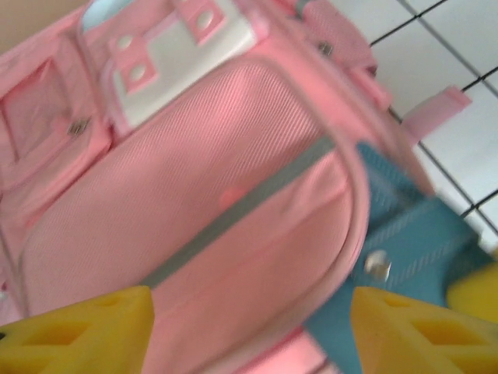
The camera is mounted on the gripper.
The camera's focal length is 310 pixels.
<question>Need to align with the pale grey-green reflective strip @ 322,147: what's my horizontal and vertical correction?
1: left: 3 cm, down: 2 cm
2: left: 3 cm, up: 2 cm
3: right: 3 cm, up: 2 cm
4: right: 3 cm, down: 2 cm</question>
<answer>3</answer>
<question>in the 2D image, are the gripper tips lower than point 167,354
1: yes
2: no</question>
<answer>2</answer>
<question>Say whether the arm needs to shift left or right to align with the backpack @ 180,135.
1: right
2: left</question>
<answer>2</answer>
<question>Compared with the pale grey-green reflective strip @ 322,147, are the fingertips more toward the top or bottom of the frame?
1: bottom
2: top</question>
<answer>1</answer>
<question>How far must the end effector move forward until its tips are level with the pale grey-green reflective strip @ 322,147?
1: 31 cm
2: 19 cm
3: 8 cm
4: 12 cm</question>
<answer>3</answer>
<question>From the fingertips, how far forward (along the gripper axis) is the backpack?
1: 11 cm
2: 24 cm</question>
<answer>1</answer>
